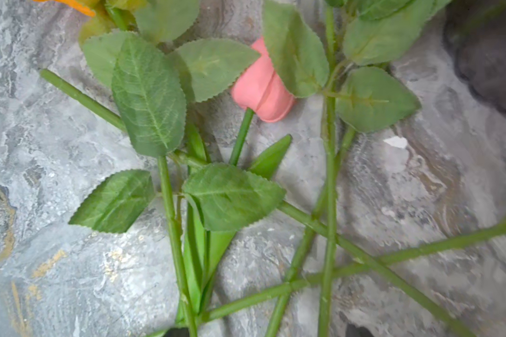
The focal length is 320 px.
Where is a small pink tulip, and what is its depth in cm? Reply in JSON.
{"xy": [261, 93], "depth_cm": 16.3}
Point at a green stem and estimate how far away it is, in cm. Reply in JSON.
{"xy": [160, 162], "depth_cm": 16.7}
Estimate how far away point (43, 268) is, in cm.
18.6
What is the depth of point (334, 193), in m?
0.170
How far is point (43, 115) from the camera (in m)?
0.203
